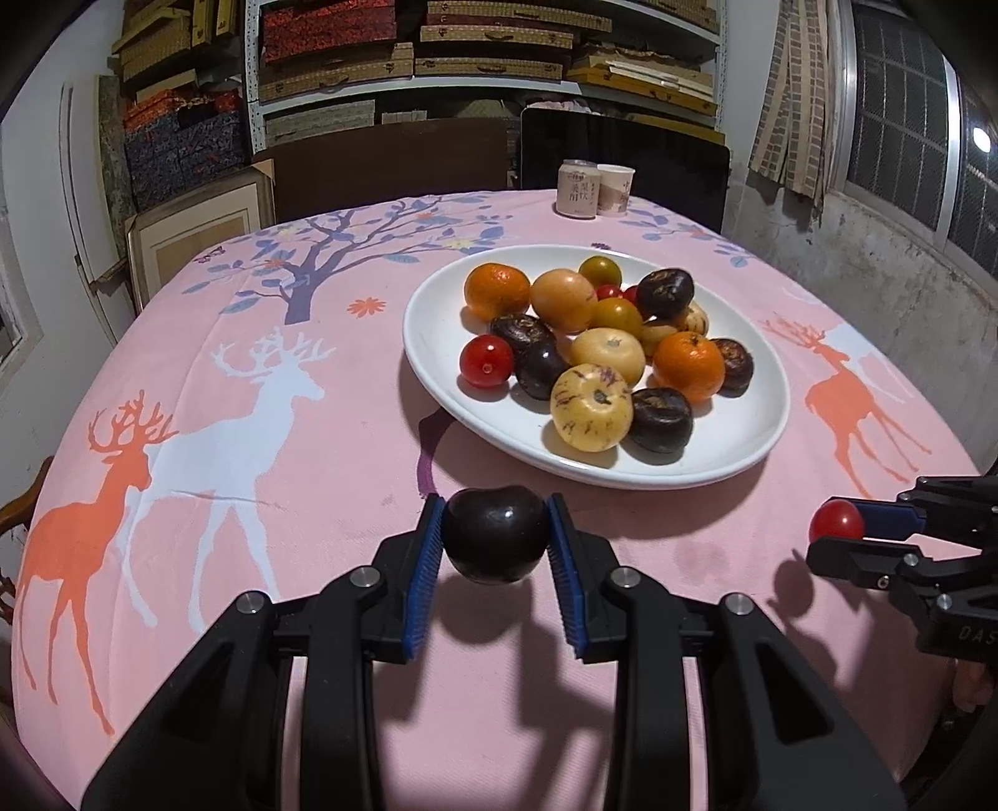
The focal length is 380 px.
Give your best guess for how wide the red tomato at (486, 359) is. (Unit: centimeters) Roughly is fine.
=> 3 centimetres
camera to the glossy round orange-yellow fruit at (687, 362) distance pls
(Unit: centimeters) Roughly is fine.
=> 20 centimetres
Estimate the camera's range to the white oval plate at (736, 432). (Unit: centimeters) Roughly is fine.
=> 20 centimetres
